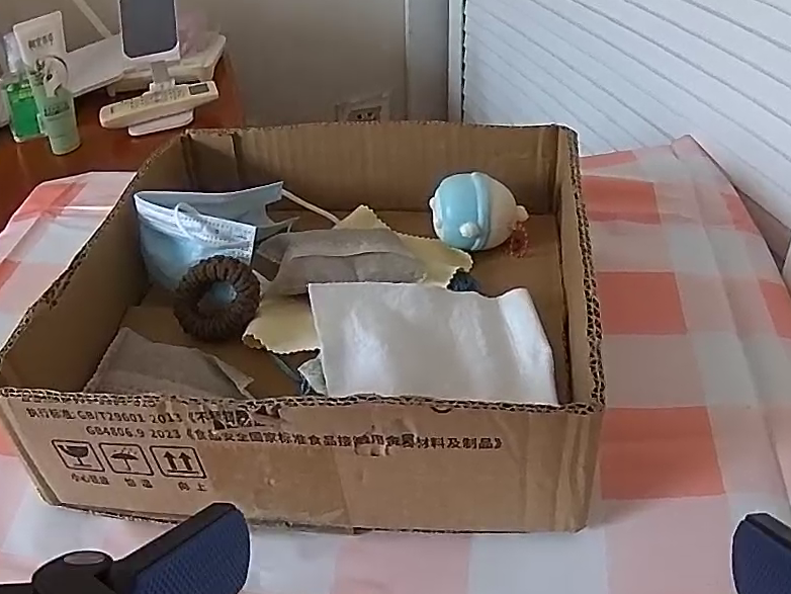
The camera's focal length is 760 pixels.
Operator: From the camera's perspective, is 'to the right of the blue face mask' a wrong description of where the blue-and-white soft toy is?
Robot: no
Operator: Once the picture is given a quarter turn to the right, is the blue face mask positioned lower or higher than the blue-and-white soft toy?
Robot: higher
